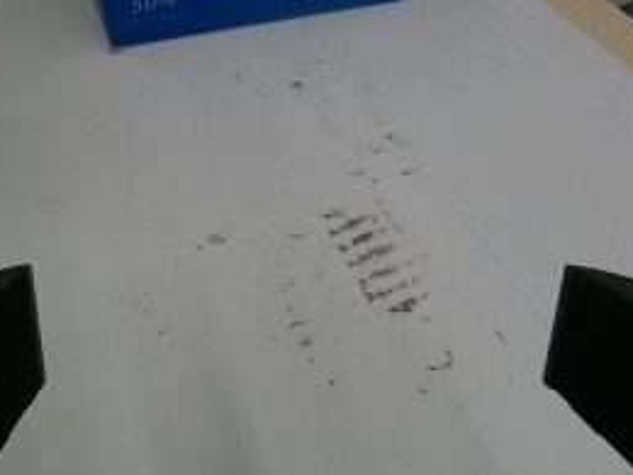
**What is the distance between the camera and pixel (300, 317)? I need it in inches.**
Estimated at 10.2 in.

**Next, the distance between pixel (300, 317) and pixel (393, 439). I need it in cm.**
6.9 cm

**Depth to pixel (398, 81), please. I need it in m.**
Approximately 0.385 m.

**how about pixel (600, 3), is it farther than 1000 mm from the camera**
No.

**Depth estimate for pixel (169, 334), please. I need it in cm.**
The depth is 24.5 cm.

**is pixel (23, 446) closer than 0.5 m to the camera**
Yes.

